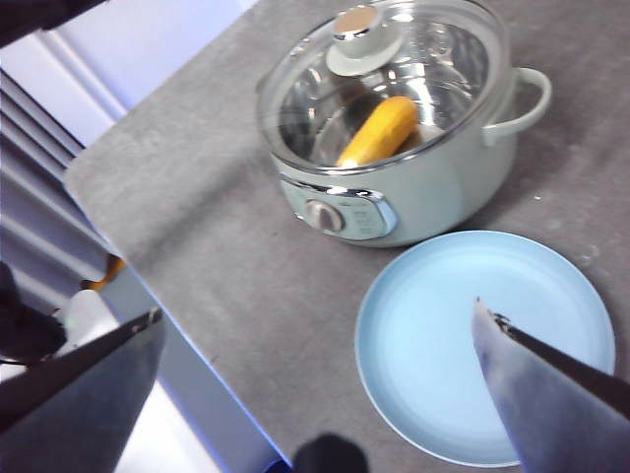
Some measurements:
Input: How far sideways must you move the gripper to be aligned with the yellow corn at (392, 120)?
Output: Should be 7.2cm to the right.
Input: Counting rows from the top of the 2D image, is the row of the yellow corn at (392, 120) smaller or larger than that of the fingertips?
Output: The row number is smaller for the yellow corn at (392, 120).
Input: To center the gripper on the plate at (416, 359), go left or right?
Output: The plate at (416, 359)? right.
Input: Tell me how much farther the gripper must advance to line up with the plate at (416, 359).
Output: Roughly 20.9cm.
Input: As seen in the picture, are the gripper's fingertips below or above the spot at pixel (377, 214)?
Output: In the picture, the gripper's fingertips are below the spot at pixel (377, 214).
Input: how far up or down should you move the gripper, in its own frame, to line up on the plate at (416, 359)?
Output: Shift 17.0cm down.
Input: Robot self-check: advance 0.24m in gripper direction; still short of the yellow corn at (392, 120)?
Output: yes
